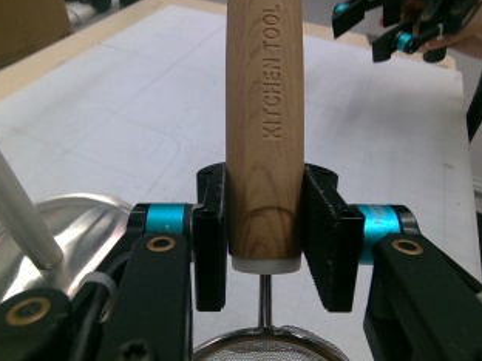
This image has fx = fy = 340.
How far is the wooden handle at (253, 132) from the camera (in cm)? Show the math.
Physical span ≈ 2.0 cm
Edge pixels: (226, 132), (303, 132)
Span in the image = 303 - 226 = 77 px
Distance from the camera = focal length · physical span / span in the image = 340 · 2.0 / 77 = 8.8 cm
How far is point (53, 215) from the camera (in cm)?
26.8
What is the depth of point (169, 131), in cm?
36.1
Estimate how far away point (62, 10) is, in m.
1.70
